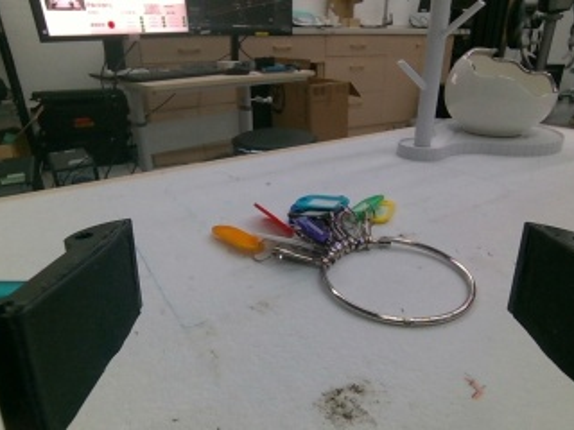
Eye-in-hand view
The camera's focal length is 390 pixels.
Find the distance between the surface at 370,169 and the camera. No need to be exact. Estimated at 44 centimetres.
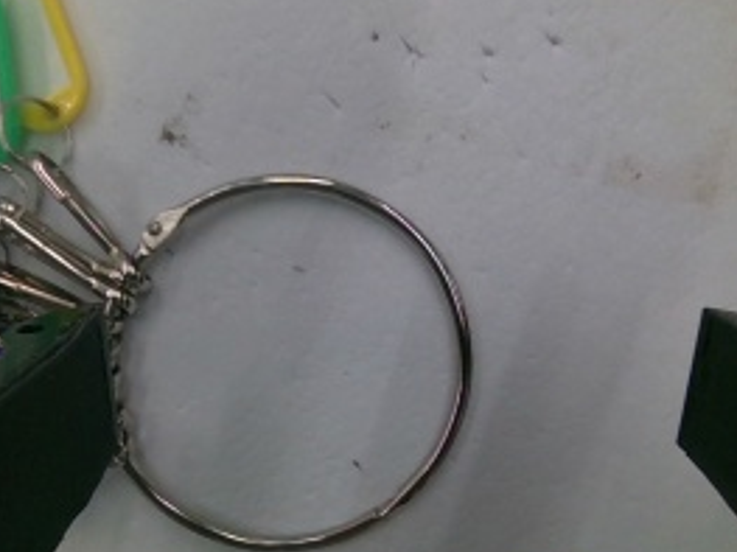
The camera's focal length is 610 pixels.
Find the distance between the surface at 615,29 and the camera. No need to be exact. Estimated at 13 centimetres.
